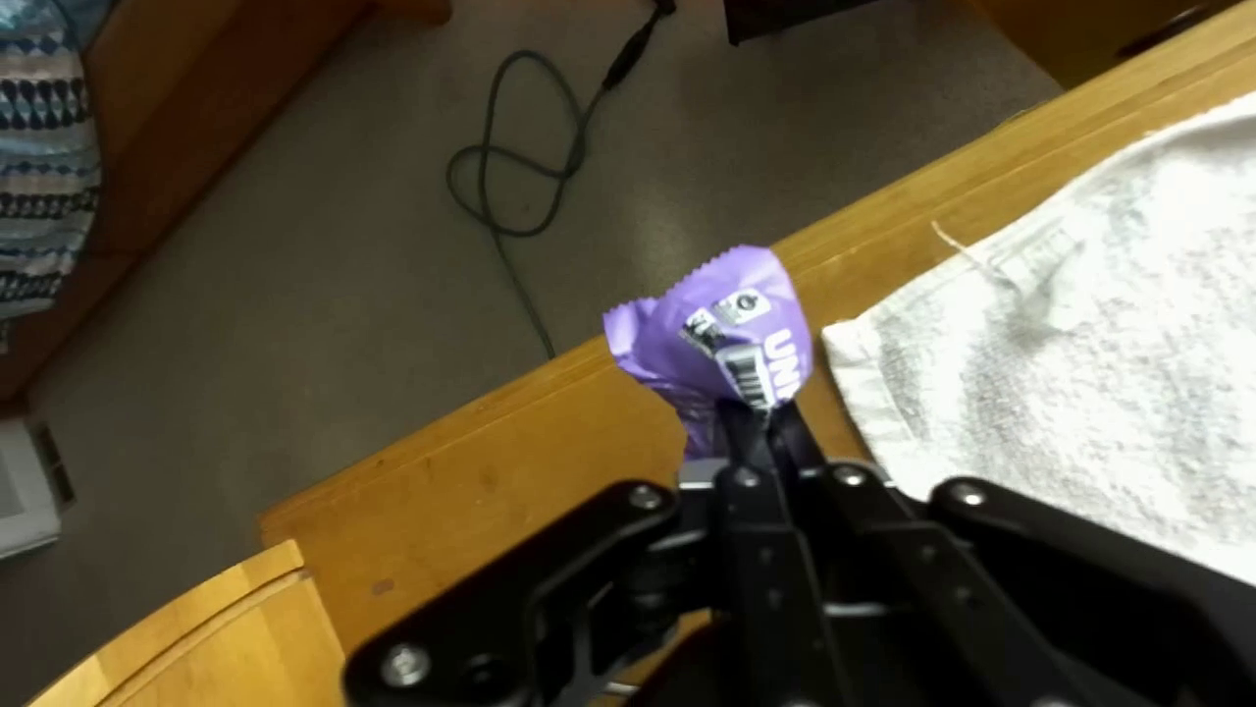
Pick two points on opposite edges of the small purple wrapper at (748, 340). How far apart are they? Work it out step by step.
Actual span ≈ 3.8 cm
Edges: (653, 389), (801, 313)
Span in the image = √((801 − 653)² + (389 − 313)²) = 166 px
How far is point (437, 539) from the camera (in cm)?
37.3
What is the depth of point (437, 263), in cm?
141.6
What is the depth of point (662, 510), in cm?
11.7
